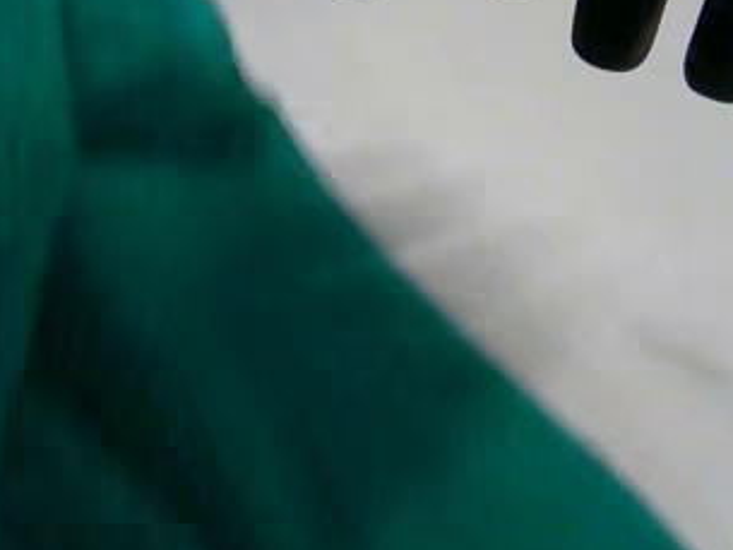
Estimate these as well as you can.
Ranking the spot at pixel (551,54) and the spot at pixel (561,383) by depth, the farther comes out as the spot at pixel (551,54).
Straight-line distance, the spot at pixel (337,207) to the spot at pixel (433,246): 29 millimetres.
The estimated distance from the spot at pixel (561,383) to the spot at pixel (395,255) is 56 millimetres.
